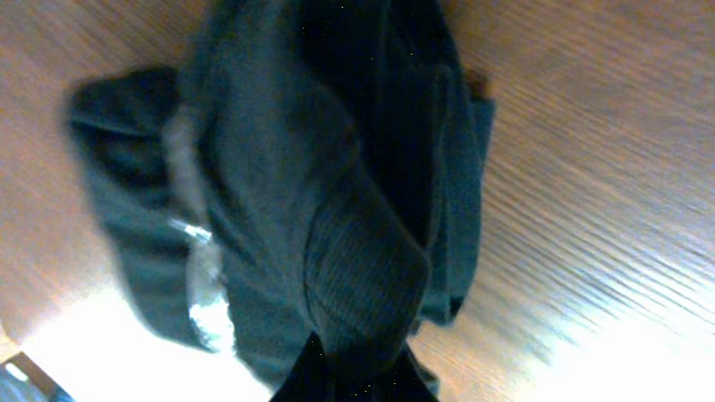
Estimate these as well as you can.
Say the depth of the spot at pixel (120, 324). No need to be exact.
26 centimetres
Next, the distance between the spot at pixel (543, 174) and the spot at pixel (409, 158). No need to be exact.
4 centimetres
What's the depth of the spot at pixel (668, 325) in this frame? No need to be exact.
10 centimetres
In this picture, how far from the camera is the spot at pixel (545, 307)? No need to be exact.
11 centimetres
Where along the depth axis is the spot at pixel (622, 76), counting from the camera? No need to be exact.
8 centimetres
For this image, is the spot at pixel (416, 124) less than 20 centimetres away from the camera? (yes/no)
yes
